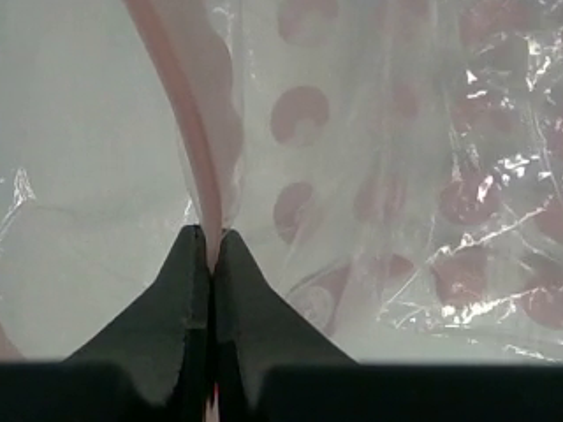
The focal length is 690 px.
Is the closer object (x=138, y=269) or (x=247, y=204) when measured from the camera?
(x=247, y=204)

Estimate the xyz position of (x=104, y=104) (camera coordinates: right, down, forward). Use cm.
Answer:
(-9.6, -5.8, 36.3)

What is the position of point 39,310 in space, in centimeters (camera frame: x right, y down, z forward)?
(-14.9, 6.1, 41.9)

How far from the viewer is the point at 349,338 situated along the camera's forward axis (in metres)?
0.361

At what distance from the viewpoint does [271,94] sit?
0.337m

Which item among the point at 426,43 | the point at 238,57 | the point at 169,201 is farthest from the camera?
the point at 169,201

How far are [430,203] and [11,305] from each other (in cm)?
26.5

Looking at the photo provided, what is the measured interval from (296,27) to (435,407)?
1.011 feet

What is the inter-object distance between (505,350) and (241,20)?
203 mm

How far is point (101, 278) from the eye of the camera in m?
0.396

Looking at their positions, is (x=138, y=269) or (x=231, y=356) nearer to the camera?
(x=231, y=356)

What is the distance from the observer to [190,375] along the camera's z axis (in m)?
0.075

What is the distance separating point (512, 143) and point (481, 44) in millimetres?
46

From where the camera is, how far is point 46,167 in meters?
0.387

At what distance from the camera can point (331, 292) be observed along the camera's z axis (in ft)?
1.137

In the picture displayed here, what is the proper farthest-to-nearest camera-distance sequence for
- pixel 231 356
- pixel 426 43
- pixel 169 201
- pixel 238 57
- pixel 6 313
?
pixel 6 313, pixel 169 201, pixel 238 57, pixel 426 43, pixel 231 356

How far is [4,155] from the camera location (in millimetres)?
394

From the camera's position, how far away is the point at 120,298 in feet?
1.295

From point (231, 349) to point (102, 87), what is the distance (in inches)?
11.84

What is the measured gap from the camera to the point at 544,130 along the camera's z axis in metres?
0.307

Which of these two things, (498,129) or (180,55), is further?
(180,55)

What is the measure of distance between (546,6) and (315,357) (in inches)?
10.13

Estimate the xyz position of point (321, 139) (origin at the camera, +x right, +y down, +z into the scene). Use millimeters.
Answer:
(19, -35, 335)
